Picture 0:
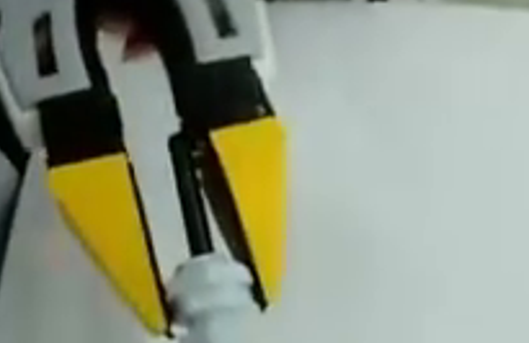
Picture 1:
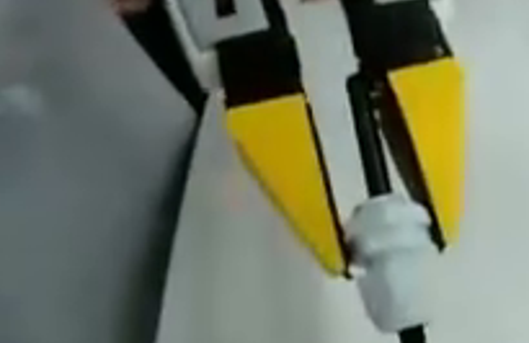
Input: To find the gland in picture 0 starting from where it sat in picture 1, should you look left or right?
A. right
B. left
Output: B.
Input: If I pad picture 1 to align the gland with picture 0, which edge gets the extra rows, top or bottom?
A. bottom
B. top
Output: B.
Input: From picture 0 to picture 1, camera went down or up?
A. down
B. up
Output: A.
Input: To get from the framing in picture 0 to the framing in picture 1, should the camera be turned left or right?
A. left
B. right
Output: A.
